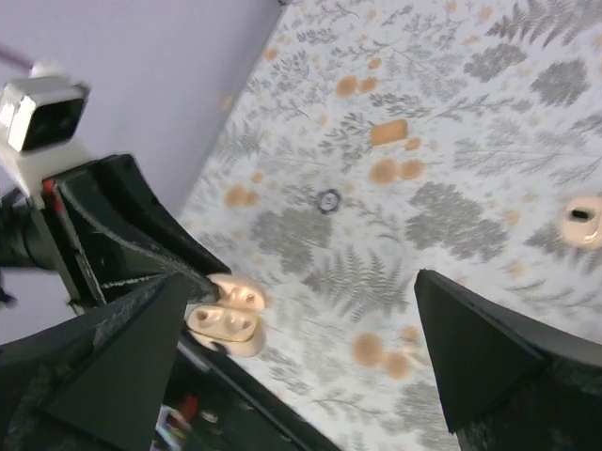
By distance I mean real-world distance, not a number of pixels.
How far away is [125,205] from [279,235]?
35.7cm

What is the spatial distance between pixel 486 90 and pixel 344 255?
27.9 cm

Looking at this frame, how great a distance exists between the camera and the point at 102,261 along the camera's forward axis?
274 millimetres

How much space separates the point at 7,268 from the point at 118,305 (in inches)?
10.09

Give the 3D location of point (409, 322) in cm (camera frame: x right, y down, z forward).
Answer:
(12.7, 11.4, 47.2)

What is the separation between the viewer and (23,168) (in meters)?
0.251

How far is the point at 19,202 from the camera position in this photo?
282 millimetres

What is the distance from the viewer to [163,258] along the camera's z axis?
26.6 centimetres

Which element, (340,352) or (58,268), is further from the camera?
(340,352)

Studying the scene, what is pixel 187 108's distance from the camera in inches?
32.66

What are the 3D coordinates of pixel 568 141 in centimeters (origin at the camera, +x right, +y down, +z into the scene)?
(29.3, -9.2, 44.2)

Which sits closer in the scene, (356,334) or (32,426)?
(32,426)

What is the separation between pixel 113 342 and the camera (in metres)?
0.092

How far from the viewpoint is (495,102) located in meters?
0.505

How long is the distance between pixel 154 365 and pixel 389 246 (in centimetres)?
43.2

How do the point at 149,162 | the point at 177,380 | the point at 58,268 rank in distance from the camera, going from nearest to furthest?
the point at 58,268 → the point at 177,380 → the point at 149,162

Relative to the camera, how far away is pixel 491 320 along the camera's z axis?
94 millimetres

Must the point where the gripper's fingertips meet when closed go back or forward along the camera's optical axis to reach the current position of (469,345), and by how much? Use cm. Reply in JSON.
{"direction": "back", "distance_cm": 4.9}

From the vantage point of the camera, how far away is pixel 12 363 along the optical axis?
67 mm

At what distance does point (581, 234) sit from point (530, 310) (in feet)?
0.291

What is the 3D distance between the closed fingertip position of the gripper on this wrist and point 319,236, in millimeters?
438

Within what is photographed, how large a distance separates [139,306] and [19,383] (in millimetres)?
45

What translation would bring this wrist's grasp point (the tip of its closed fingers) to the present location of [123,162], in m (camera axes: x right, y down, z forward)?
(-0.127, -0.066, 0.143)

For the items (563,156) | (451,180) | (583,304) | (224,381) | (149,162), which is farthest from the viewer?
(149,162)

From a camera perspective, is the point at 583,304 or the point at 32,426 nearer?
the point at 32,426

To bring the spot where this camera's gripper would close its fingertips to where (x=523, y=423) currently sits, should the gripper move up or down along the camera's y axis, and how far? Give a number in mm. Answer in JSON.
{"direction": "down", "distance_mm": 18}

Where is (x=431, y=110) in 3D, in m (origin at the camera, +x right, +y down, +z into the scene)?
(0.177, -0.157, 0.553)
